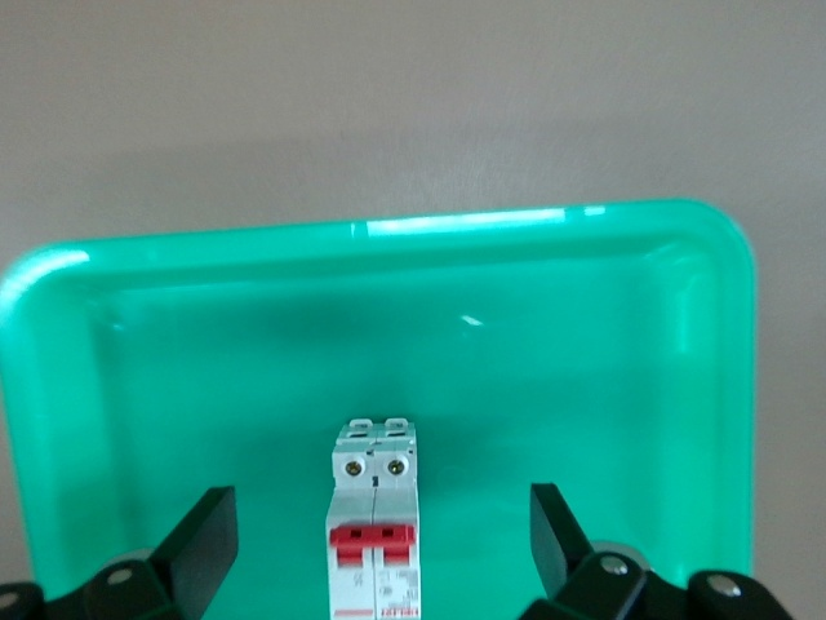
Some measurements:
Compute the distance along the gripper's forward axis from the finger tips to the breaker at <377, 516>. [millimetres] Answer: about 24 mm
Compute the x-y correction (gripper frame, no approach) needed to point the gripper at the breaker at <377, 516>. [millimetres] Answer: 4 mm left, then 21 mm down
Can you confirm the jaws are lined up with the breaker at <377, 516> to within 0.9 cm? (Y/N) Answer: N
